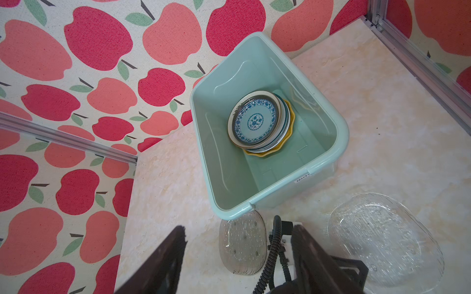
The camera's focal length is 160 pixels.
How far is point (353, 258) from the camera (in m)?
0.315
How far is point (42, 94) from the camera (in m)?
0.571
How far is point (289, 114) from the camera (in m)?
0.459
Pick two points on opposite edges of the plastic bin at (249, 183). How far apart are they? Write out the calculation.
Real size ≈ 25.5 cm
Edge pixels: (206, 182), (312, 84)
Size in pixels = √((312 - 206)² + (182 - 84)²) = 144 px
